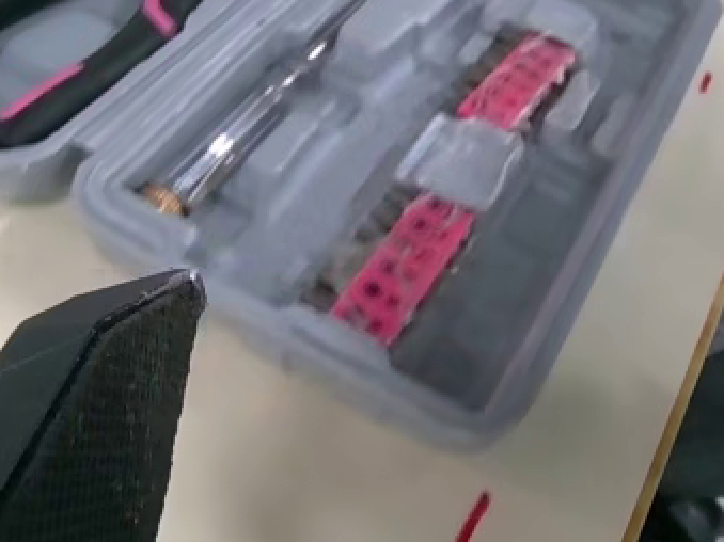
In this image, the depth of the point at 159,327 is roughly 8.7 centimetres.
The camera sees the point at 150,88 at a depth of 22.8 centimetres.
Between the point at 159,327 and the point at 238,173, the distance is 14.1 centimetres.
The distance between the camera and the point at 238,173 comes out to 22.4 centimetres.
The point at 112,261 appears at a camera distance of 21.1 centimetres.
